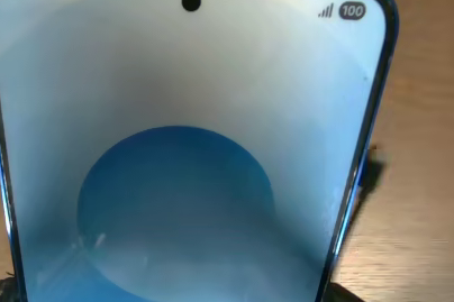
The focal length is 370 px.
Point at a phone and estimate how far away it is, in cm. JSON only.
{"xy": [184, 82], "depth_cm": 6.9}
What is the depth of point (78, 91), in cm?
7.1
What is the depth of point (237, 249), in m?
0.084
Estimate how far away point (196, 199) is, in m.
0.080
